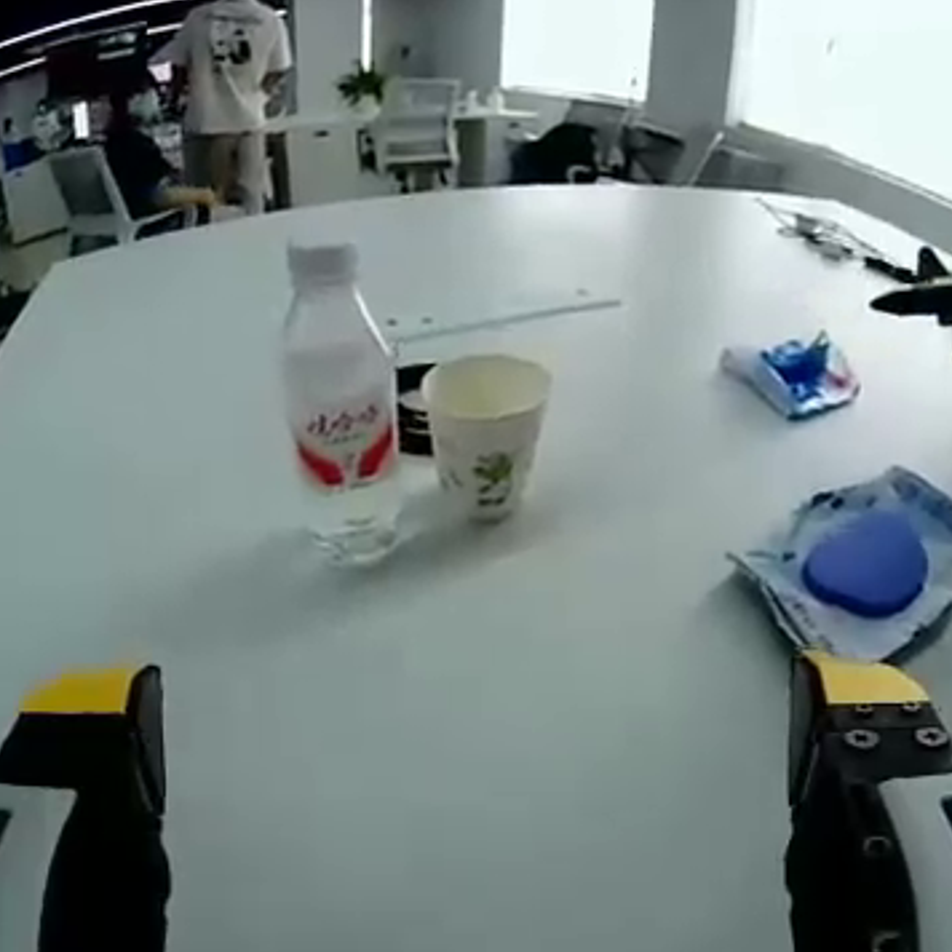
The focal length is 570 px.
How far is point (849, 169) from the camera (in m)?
1.84
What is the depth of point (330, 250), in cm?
21.5
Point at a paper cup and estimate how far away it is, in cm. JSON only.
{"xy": [485, 397], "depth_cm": 32.7}
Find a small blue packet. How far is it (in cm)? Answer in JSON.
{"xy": [806, 378], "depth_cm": 47.5}
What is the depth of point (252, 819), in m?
0.18
